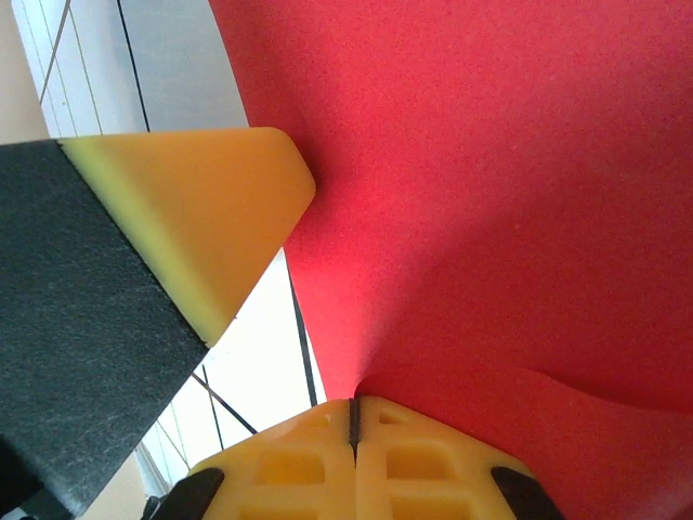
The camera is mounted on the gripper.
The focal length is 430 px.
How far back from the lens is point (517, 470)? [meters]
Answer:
0.062 meters
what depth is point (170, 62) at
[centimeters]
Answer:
13.7 centimeters
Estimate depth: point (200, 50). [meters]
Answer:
0.118 meters
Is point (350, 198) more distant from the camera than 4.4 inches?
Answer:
nope
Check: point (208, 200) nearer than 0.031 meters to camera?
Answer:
nope
